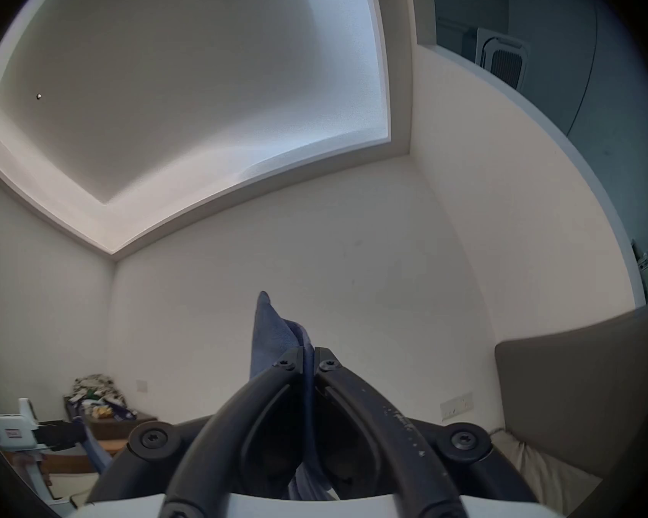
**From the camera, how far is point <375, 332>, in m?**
around 1.032 metres

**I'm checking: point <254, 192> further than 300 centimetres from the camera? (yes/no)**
no

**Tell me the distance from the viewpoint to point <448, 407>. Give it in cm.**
around 79.0 centimetres

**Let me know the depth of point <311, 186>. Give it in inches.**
around 58.7 inches

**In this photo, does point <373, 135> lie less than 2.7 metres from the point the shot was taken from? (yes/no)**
yes

